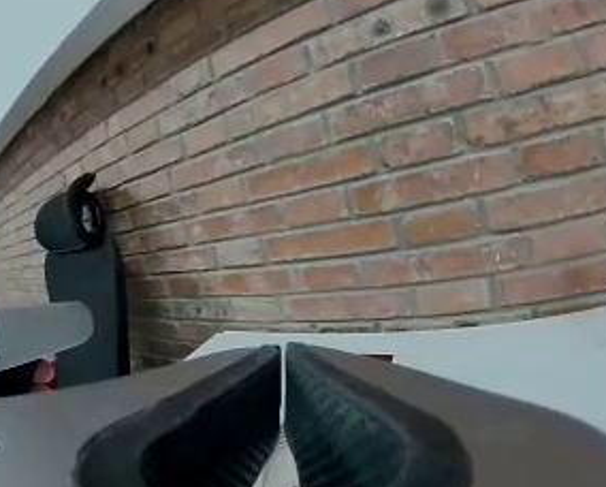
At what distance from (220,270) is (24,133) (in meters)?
1.013

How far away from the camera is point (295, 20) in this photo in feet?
1.420

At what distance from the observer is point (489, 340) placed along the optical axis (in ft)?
1.401

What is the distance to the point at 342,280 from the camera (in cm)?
54.7

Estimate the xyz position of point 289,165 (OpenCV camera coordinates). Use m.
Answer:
(-0.022, -0.128, 0.519)

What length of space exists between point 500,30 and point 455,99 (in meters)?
0.112

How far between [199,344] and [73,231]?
393 mm

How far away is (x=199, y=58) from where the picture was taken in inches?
20.61

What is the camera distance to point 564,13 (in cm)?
29.0

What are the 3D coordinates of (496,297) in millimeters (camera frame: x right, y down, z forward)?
(287, 88, 451)

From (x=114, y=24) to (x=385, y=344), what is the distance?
79.0 cm

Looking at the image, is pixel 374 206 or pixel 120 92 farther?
pixel 120 92

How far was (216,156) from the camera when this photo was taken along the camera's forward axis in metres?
0.575

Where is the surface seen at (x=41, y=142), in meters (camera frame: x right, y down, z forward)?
(-0.895, -0.317, 0.868)

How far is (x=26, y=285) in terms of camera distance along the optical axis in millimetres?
1291

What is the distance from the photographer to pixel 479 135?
392 millimetres

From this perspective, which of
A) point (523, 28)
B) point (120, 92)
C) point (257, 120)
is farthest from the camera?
point (120, 92)

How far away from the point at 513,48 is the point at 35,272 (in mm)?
1732

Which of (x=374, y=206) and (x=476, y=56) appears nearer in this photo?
(x=476, y=56)

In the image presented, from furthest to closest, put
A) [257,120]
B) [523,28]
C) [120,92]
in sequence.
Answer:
1. [120,92]
2. [257,120]
3. [523,28]

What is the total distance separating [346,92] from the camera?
443mm

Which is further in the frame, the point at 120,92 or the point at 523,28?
the point at 120,92

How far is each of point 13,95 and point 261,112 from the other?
750 millimetres
